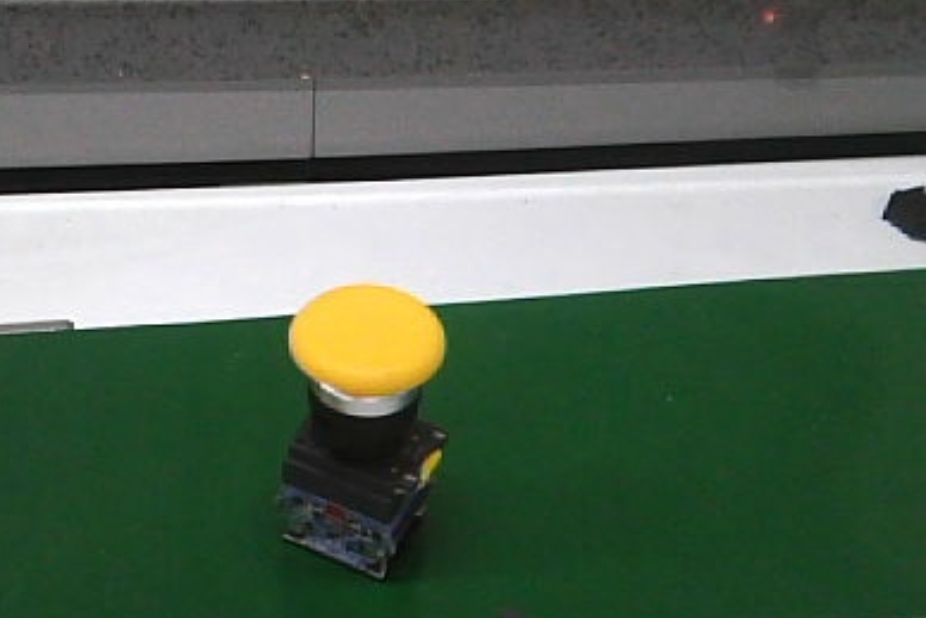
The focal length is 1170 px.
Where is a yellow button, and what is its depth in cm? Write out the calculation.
Location: (363, 340)
Endpoints: (289, 340), (445, 340)
Span in pixels = 445 - 289 = 156 px
Real span ~ 3.7 cm
Distance from the camera = focal length * real span / span in pixels = 1170 * 3.7 / 156 = 27.8 cm
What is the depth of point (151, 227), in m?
0.547
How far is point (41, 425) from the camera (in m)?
0.360
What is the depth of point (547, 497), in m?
0.346
